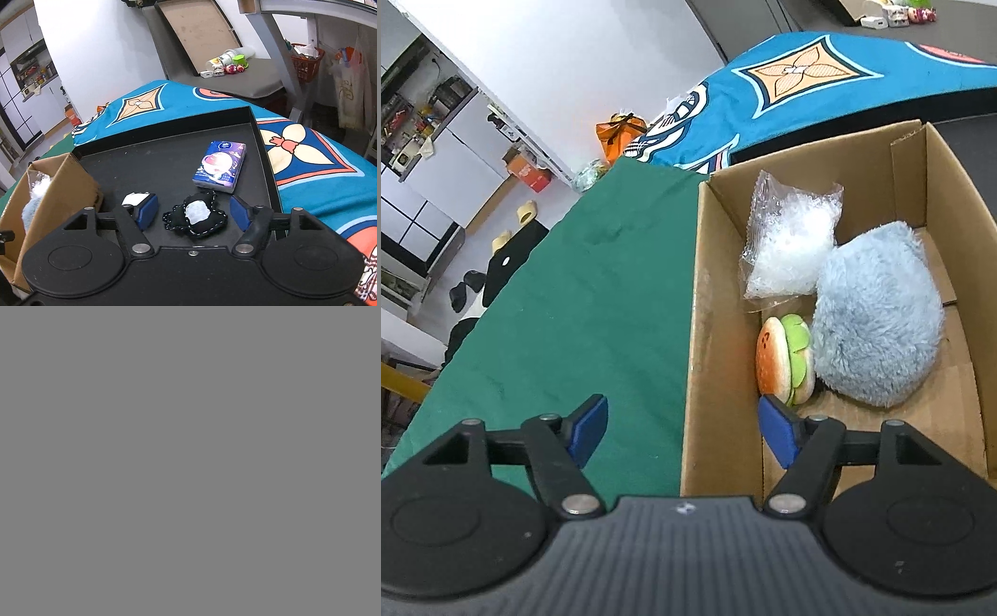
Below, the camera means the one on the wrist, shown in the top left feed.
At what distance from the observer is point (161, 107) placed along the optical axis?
44.2 cm

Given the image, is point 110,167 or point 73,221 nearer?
point 73,221

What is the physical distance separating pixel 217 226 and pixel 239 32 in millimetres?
910

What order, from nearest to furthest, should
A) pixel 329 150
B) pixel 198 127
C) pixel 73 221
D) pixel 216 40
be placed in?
pixel 73 221 < pixel 329 150 < pixel 198 127 < pixel 216 40

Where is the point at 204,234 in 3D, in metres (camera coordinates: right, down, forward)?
(0.011, 0.082, 0.170)

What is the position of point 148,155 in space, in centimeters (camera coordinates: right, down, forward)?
(-7.8, 0.1, 30.0)

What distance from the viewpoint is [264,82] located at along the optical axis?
1.548 ft

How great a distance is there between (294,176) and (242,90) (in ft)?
1.07

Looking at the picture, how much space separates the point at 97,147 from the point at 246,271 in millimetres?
390

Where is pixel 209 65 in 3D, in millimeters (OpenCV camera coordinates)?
(63, -354, 630)

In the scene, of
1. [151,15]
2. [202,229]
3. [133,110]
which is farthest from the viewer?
[151,15]

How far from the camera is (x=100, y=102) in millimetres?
1323

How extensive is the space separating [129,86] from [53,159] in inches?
55.62

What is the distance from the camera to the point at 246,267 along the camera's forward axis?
0.05 m

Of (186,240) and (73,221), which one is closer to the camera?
(73,221)

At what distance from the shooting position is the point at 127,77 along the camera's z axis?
138.0 centimetres

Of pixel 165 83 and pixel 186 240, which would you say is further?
pixel 165 83

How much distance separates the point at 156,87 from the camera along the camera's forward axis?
0.56 metres

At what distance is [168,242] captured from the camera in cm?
18.1

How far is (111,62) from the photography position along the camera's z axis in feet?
4.02

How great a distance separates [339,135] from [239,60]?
471 millimetres

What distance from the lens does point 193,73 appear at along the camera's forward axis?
2.270 feet

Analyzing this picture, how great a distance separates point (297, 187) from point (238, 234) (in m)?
0.09
